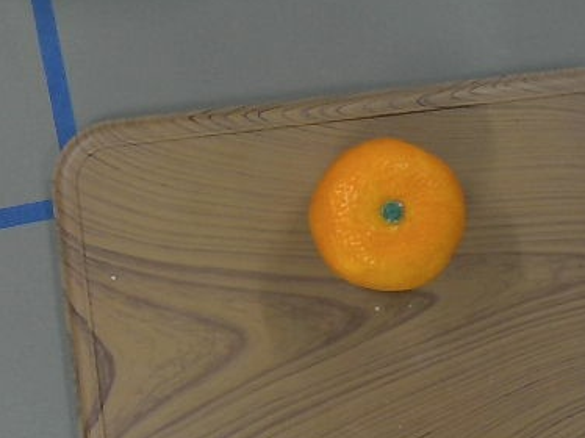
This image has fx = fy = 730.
Operator: Checking: how far is the point at x=448, y=435 from my camera right now (millimetres)?
Robot: 361
Operator: Depth estimate for the brown wooden board at x=294, y=432, please. I need it in millimetres.
Robot: 360
Operator: Locate a small bright-orange mandarin and estimate the distance from the camera (millimetres).
Robot: x=387, y=211, 310mm
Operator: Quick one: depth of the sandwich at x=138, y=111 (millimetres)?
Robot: Not in this picture
